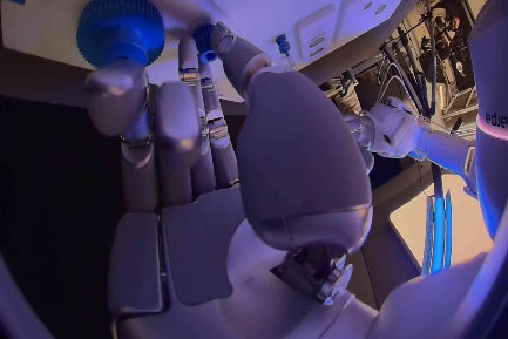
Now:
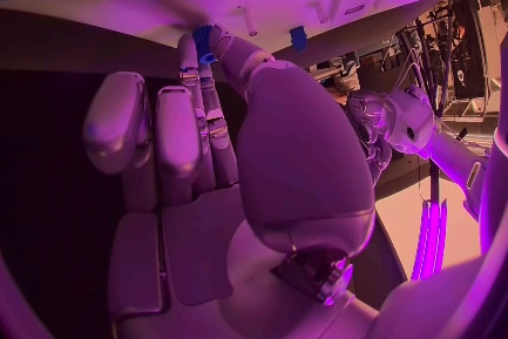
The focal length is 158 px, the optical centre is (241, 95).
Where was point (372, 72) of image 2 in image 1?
[369, 86]
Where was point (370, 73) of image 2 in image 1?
[367, 88]
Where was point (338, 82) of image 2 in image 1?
[339, 103]
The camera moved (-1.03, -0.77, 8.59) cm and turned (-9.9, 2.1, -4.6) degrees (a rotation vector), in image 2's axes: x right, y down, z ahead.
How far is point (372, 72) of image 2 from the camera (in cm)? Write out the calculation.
Same point in image 1: (369, 86)
Lens distortion: too large to triangulate
Estimated depth: about 109.0 cm
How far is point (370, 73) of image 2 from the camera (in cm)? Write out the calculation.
Same point in image 1: (367, 88)
Lens distortion: too large to triangulate
Estimated depth: about 110.2 cm
